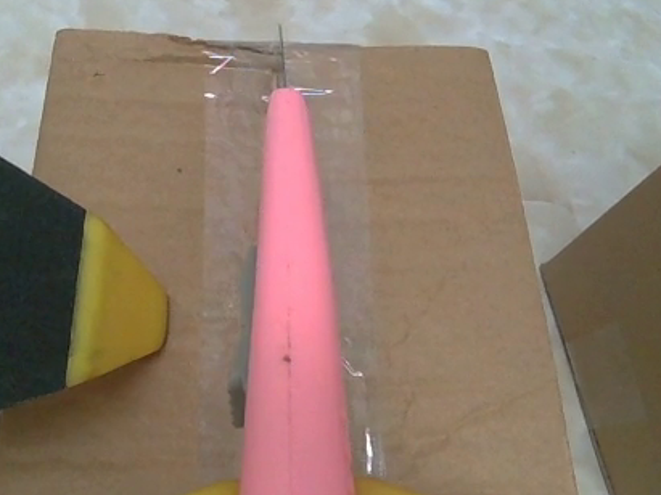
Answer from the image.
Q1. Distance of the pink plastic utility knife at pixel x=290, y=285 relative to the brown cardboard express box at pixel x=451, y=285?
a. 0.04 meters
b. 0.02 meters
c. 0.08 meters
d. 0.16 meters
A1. c

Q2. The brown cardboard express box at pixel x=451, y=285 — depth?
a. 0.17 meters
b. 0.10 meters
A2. a

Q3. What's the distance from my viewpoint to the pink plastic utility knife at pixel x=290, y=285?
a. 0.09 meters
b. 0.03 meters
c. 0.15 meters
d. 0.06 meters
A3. a

